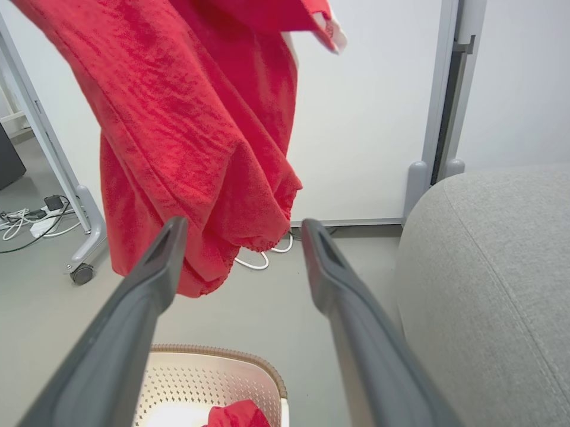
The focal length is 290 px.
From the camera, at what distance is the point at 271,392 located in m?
0.407

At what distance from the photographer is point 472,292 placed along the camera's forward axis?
0.995 feet

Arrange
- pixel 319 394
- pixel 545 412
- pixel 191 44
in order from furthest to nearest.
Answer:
pixel 319 394
pixel 545 412
pixel 191 44

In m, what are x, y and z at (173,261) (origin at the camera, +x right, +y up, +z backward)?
(-0.034, -0.015, -0.085)

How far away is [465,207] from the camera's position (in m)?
0.386

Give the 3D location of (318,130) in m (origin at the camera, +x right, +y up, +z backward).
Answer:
(0.077, 0.195, -0.692)

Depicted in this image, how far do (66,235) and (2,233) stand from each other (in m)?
0.364

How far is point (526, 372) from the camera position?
0.740 ft

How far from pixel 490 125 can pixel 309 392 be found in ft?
2.189

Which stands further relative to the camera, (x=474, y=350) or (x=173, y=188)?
(x=474, y=350)

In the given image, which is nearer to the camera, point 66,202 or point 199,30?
point 199,30

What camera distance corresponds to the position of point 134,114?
0.114 meters

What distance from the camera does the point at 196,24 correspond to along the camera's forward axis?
0.438 feet

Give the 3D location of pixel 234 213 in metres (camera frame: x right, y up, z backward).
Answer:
(-0.030, 0.000, -0.168)

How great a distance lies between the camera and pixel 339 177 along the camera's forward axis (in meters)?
0.757

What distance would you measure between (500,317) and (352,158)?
0.513 metres

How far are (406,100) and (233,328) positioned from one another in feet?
2.063

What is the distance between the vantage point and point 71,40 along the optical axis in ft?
0.304

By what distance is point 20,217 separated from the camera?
110.6 cm

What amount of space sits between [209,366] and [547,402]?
395 millimetres

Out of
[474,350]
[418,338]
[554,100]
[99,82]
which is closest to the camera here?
[99,82]

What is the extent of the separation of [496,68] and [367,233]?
1.606ft

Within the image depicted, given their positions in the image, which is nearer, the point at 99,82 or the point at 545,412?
the point at 99,82
